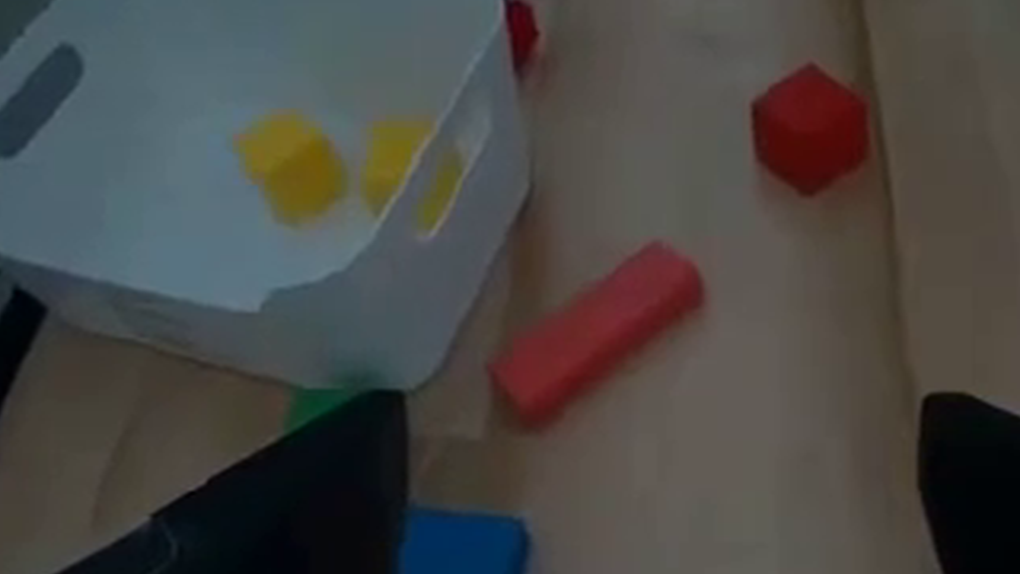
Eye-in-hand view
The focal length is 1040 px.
The true length of the red bar at (632, 307), not its pixel size, is 7.6 centimeters.
The red bar at (632, 307) is approximately 2.6 centimeters in width.
To grasp the yellow block at (291, 164), the gripper must open about 3.1 centimeters.
Between the yellow block at (291, 164) and the red bar at (632, 307), the lens is nearest to the red bar.
As far as I can tell, the blue block at (460, 569) is 30.2 centimeters from the camera.
